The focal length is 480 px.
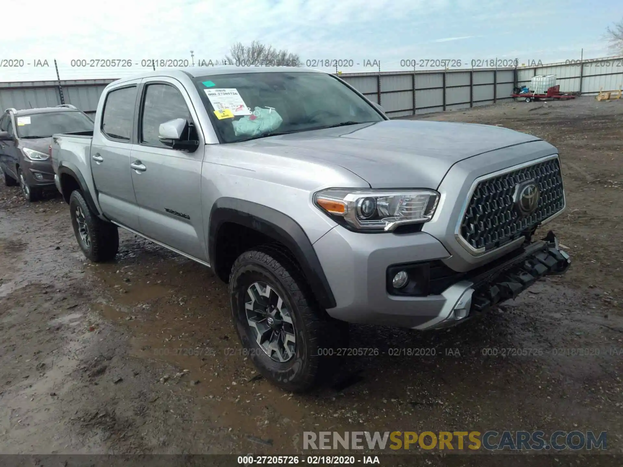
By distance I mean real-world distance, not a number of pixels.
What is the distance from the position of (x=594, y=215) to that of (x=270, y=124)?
179 inches

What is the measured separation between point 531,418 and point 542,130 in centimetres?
1516

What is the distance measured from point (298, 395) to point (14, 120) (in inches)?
395

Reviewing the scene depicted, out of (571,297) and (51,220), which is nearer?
(571,297)

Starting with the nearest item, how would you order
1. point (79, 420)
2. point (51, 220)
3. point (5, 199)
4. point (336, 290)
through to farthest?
point (336, 290), point (79, 420), point (51, 220), point (5, 199)

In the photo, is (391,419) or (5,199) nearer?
(391,419)

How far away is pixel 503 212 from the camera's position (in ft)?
8.46

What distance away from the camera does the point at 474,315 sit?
2.46m

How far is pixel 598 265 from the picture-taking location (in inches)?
173

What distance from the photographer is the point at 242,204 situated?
9.14 feet

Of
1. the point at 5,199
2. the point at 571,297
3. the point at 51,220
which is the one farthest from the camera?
the point at 5,199

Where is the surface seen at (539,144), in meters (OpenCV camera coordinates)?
(1.42, -0.56, 2.98)

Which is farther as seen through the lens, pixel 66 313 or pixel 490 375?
pixel 66 313

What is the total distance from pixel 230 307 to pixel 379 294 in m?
1.23

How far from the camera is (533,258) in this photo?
284 cm

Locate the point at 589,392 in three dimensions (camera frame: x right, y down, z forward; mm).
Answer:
(1602, 919, 2752)

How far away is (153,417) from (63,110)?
31.4ft

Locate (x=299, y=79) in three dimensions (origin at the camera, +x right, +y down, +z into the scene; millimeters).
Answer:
(-98, -1275, 3963)

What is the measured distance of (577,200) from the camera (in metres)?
6.62

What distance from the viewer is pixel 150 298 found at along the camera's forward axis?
4523mm

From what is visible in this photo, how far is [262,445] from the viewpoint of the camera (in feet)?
8.28

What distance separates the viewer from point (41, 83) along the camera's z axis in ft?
60.8

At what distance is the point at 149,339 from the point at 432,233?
2.49 metres
